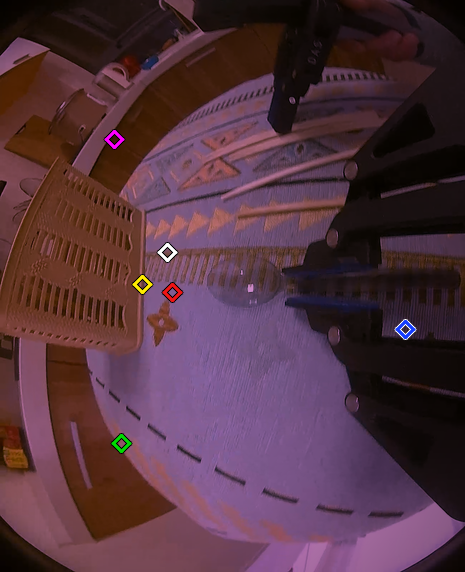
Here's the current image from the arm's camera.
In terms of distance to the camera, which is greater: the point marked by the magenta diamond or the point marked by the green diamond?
point marked by the magenta diamond

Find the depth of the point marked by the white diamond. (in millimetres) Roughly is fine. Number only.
216

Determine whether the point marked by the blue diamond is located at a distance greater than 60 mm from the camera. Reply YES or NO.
YES

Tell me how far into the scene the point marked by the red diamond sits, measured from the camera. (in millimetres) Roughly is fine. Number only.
195

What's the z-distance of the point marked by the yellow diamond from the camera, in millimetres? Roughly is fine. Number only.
221

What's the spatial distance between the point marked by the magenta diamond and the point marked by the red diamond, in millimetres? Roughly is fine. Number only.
595

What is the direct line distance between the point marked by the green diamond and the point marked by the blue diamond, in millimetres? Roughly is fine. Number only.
299

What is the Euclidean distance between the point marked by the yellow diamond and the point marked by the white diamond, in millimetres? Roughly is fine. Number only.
46

